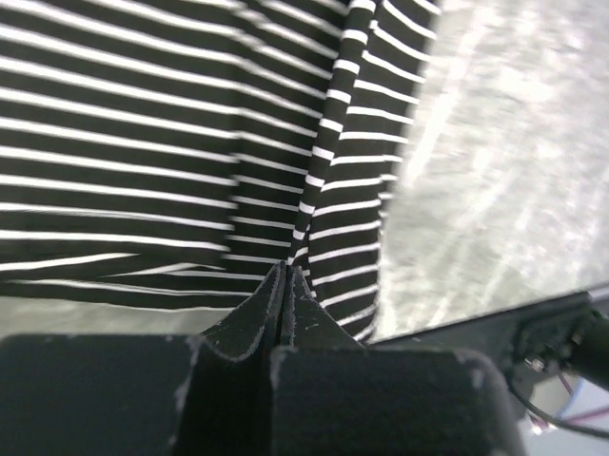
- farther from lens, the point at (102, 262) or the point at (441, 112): the point at (441, 112)
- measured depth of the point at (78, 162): 140 mm
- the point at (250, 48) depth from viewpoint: 157 mm
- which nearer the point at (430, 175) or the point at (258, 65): the point at (258, 65)
